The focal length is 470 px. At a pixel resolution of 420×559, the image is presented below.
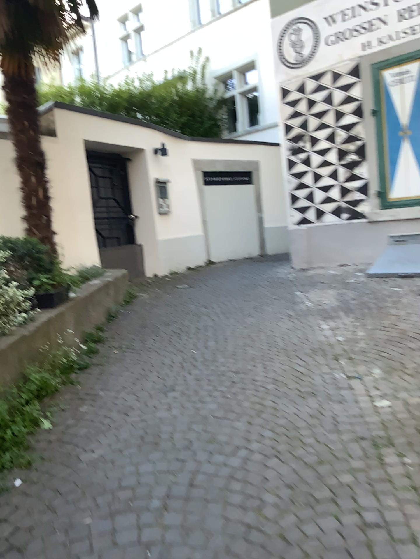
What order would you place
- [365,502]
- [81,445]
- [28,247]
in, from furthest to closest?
[28,247] → [81,445] → [365,502]

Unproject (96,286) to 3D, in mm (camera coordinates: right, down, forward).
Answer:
(-1177, 133, 4879)

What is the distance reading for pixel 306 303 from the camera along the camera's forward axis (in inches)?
197

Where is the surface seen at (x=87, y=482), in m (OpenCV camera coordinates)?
(-0.53, 0.92, 2.05)

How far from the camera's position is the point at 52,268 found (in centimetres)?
395

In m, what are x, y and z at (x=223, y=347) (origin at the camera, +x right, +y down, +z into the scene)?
(0.11, 0.60, 3.77)

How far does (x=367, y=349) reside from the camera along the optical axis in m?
3.47

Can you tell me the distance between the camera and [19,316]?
3225 mm

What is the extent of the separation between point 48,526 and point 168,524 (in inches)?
18.3

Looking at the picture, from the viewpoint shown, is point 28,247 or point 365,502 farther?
point 28,247

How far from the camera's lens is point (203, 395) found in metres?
2.86

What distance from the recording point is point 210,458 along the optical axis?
2.17 metres

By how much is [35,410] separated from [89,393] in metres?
0.43

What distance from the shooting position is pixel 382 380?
9.58ft

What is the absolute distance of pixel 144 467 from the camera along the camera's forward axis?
7.00ft

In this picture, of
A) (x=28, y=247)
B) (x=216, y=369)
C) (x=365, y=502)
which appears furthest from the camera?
(x=28, y=247)

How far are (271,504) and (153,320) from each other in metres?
3.13

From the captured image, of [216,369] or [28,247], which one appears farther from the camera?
[28,247]

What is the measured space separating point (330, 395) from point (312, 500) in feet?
3.24

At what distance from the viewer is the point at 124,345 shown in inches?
158

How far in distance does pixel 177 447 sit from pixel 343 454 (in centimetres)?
78

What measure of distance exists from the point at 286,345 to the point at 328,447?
1.54 meters
